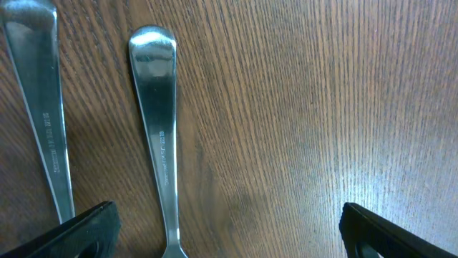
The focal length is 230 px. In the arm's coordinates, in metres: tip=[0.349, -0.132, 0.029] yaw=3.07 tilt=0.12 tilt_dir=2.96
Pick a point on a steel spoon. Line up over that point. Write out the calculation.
Steel spoon: pixel (27, 15)
Going straight down, the gripper lands at: (218, 162)
Error right in the picture ≈ -0.073 m
Error up in the picture ≈ 0.073 m
Picture right, in the arm's axes = (cos(yaw), sin(yaw)) = (cos(3.07), sin(3.07)) = (-0.997, 0.072)
Picture up, in the arm's axes = (-sin(yaw), cos(yaw)) = (-0.072, -0.997)
Move = error right × picture right + error up × picture up = -0.073 × (-0.997, 0.072) + 0.073 × (-0.072, -0.997) = (0.068, -0.078) m
Target = tip + move = (0.349, -0.132) + (0.068, -0.078) = (0.417, -0.210) m
Distance to move = √(0.068² + (-0.078)²) = 0.103 m
Lined up to begin with (within 0.02 m)? 0.103 ≥ 0.02, so no
